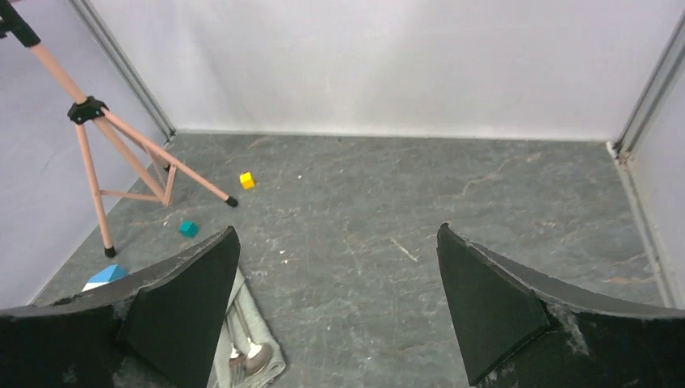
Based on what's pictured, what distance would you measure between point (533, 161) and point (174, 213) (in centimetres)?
79.6

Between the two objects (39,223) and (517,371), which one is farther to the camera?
(39,223)

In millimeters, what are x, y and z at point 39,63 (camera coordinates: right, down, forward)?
(-662, -290, 761)

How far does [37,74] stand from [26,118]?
0.328ft

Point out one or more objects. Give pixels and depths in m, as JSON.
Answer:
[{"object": "case", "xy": [260, 335], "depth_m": 0.551}]

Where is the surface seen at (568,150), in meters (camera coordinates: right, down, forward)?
(0.466, -0.091, 0.709)

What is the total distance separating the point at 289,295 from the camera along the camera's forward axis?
0.611m

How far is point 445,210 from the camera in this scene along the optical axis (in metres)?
0.667

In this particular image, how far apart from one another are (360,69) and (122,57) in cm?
64.3

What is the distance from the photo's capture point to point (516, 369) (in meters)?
0.083

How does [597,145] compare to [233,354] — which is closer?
[233,354]

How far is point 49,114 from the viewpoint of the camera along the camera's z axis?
788 millimetres

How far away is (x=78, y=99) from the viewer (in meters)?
0.594

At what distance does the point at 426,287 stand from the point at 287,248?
27.1cm

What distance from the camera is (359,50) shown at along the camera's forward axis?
0.736 meters

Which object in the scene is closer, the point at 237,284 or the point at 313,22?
the point at 237,284

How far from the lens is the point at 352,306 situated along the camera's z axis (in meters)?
0.573

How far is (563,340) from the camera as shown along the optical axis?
66 mm
